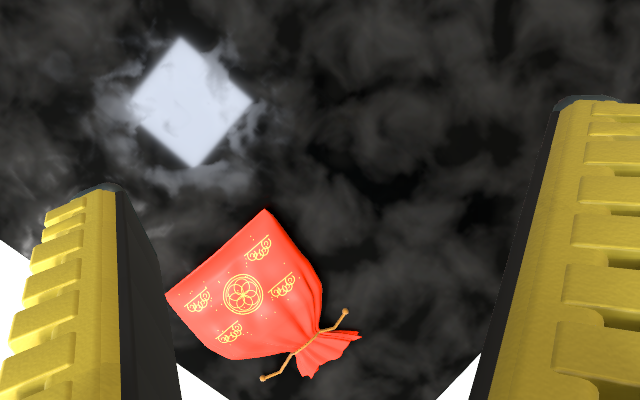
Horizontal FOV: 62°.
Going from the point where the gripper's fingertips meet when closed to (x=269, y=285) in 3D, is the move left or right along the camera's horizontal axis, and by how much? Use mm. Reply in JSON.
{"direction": "left", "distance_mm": 48}

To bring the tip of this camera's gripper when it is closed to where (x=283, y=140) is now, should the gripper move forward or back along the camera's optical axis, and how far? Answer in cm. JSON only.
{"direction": "forward", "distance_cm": 32.8}

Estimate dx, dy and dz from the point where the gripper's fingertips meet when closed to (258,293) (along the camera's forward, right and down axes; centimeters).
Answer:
(33.2, -5.8, 8.5)

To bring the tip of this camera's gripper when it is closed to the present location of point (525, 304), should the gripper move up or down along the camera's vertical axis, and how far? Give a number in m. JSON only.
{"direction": "down", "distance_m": 0.017}

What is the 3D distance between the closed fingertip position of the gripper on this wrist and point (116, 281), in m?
0.06

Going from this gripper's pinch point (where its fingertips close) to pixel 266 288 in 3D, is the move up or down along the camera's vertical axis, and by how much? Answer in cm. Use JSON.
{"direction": "down", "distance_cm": 8.1}

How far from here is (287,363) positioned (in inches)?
20.26

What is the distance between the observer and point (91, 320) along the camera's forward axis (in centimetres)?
9.2

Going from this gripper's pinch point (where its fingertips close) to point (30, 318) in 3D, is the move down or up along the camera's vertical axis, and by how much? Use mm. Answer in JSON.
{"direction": "down", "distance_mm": 24}

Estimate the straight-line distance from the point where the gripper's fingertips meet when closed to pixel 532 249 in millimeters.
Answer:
65

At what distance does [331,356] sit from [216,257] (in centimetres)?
14.3

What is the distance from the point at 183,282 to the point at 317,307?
12.3cm

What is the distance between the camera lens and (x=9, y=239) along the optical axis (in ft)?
1.60

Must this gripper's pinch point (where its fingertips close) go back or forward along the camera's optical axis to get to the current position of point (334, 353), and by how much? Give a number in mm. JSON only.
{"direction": "forward", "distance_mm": 360}

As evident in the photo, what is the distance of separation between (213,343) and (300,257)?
0.11 meters

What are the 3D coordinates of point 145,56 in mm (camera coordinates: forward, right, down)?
(453, -148, -122)

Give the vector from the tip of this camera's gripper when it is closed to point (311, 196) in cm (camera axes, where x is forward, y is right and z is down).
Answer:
(33.9, -1.1, 0.0)

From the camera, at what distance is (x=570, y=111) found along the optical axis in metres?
0.12

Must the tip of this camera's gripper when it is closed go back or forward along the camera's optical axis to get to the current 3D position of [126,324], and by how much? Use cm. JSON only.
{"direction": "back", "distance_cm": 4.8}

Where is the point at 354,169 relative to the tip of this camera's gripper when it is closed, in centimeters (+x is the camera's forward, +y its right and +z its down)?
(33.3, 2.7, -2.4)
